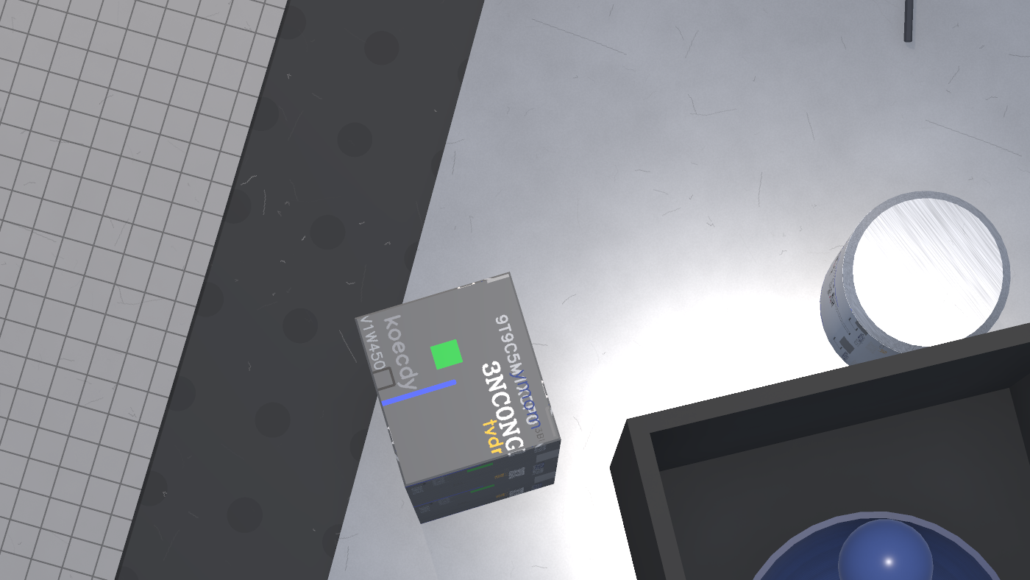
Operator: Of the surface at <49, 35> and the box seen at <462, 397>, is the latter farther from the camera? Write 1 for yes and 0 for no.
Robot: 0
Operator: Of the surface at <743, 564> and the surface at <501, 454>, is the latter farther from the camera? Write 1 for yes and 0 for no.
Robot: 0
Operator: How far is the ball seen at <885, 553> from where the picture was taken in metres?
Robot: about 1.36 m
Operator: How much distance separates the camera from the can seen at <914, 278> in metres?
Robot: about 1.34 m
Operator: Checking: how far is the surface at <433, 5> from my camera right now in metres?
Robot: about 1.47 m
Operator: Report the point-to-point distance between the can seen at <914, 278> and the box seen at <462, 397>. In metres, please.
Robot: about 0.23 m
Operator: Looking at this photo, what's the depth of the surface at <878, 101> in metres?
Robot: about 1.46 m
